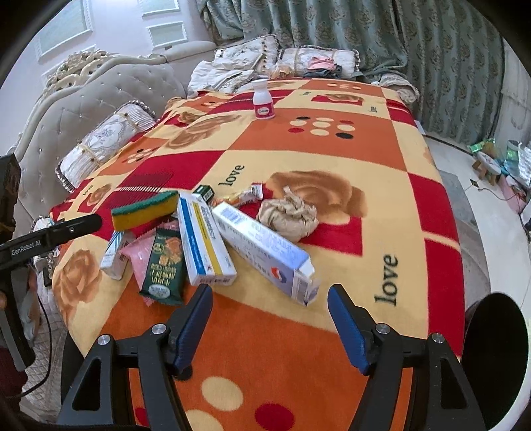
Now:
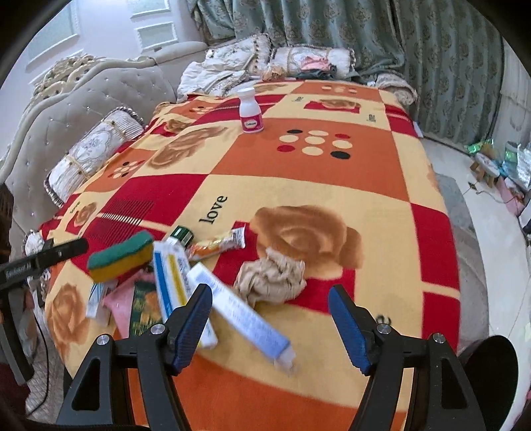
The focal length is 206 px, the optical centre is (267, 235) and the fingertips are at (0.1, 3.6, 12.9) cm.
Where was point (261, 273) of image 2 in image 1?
[279, 208]
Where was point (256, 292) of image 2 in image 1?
[275, 227]
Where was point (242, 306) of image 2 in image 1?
[264, 229]
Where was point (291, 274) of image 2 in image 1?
[305, 212]
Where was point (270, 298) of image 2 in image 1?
[287, 232]
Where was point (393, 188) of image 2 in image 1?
[392, 161]
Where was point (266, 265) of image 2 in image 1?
[284, 202]
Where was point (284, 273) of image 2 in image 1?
[300, 209]
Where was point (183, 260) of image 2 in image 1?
[205, 208]
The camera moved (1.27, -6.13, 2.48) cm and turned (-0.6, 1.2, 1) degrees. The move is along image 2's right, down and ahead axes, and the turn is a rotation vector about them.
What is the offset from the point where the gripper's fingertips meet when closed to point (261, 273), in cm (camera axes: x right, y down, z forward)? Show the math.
Same point in image 1: (279, 208)
Lens distortion: small
Without the rotation = (279, 208) rotated by (0.6, -1.2, -1) degrees = (274, 206)
Parallax in y = 206 - 273 = -67 px
Pixels from centre = 206 - 235 = -29 px
Depth = (focal length * move down - pixels from centre * move ahead) / parallax = (206 * (-6.13) - (-29) * 2.48) / (-67) = (-1262.78 - (-71.92)) / (-67) = -1190.86 / (-67) = 17.8 cm
Right of the camera = (x - centre x) * depth / focal length = (261 - 267) * 17.8 / 206 = -0.5 cm
Down from the camera = (y - centre y) * depth / focal length = (273 - 235) * 17.8 / 206 = 3.3 cm
Offset = (right, down, depth) - fingertips = (-0.5, 3.3, 17.8) - (0.1, 3.6, 12.9) = (-0.6, -0.3, 4.9) cm
Between the fingers? no
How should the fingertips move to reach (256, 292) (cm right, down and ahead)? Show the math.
Same point in image 1: (275, 227)
Lens distortion: small
Without the rotation = (275, 227) rotated by (0.6, -1.2, -1) degrees = (271, 225)
Parallax in y = 225 - 292 = -67 px
Pixels from centre = 225 - 235 = -10 px
Depth = (focal length * move down - pixels from centre * move ahead) / parallax = (206 * (-6.13) - (-10) * 2.48) / (-67) = (-1262.78 - (-24.8)) / (-67) = -1237.98 / (-67) = 18.5 cm
Right of the camera ≈ -1.0 cm
Down from the camera ≈ 5.3 cm
Offset = (right, down, depth) - fingertips = (-1.0, 5.3, 18.5) - (0.1, 3.6, 12.9) = (-1.1, 1.7, 5.6) cm
Between the fingers? no
